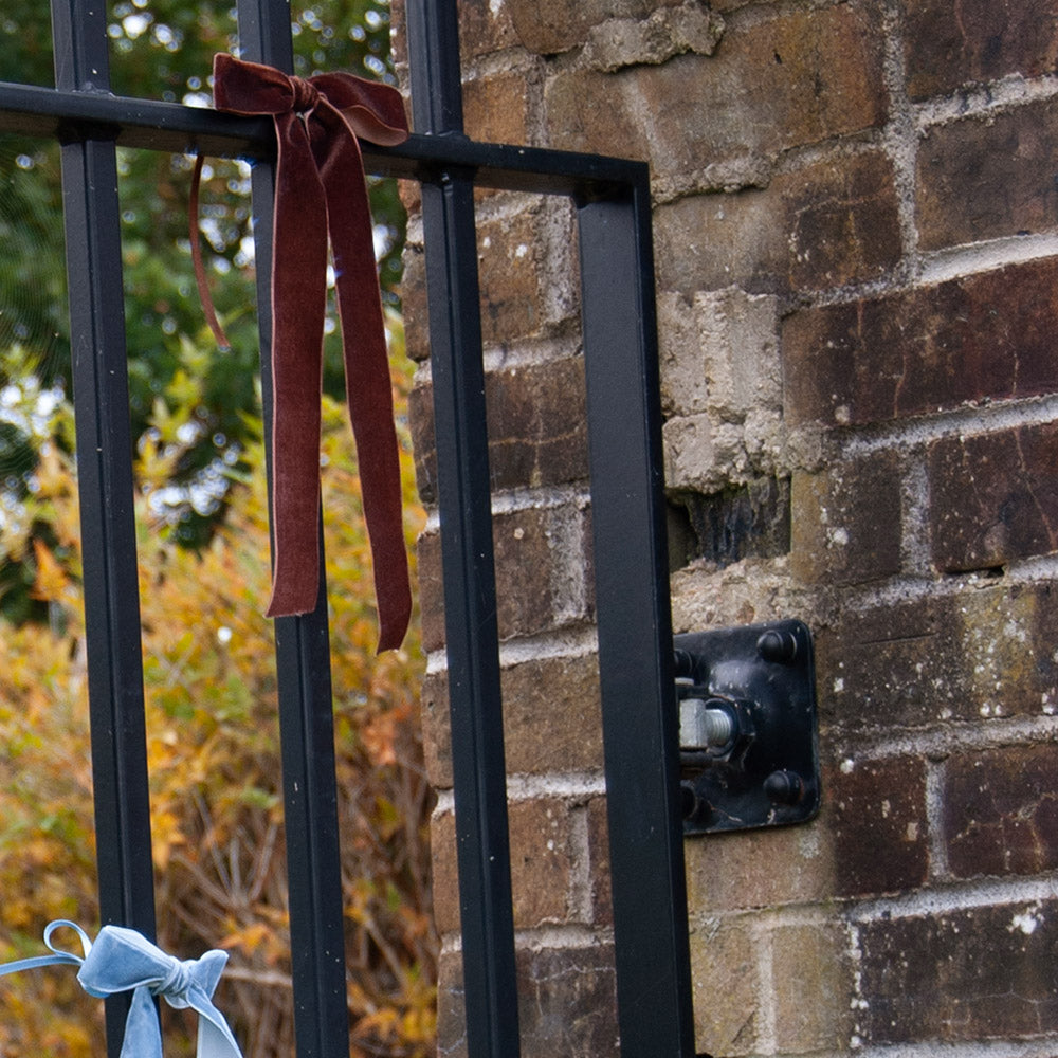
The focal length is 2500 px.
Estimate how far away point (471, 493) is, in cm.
123.0
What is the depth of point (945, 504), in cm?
128.8
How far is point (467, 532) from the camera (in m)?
1.225
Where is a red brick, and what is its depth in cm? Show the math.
Position in the image: (517, 427)
Edges: (416, 453), (583, 411)
Apparent span = sqrt((583 - 416)^2 + (453 - 411)^2) = 172 px
Real span ≈ 9.7 cm
Depth = focal length * real span / apparent span = 2500 * 9.7 / 172 = 141.0 cm
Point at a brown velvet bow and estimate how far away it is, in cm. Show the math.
Position in the image: (302, 312)
Edges: (310, 79), (382, 646)
Apparent span = sqrt((382 - 310)^2 + (646 - 79)^2) = 572 px
Real span ≈ 26.7 cm
Depth = focal length * real span / apparent span = 2500 * 26.7 / 572 = 116.7 cm
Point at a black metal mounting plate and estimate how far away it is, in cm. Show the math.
Position in the image: (756, 725)
Edges: (748, 828), (750, 625)
Apparent span = sqrt((750 - 748)^2 + (828 - 625)^2) = 203 px
Real span ≈ 10.8 cm
Depth = focal length * real span / apparent span = 2500 * 10.8 / 203 = 133.0 cm
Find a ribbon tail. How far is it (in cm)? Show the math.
Position in the image: (368, 379)
Edges: (334, 112), (398, 645)
Apparent span = sqrt((398 - 334)^2 + (645 - 112)^2) = 537 px
Real span ≈ 25.3 cm
Depth = focal length * real span / apparent span = 2500 * 25.3 / 537 = 117.8 cm
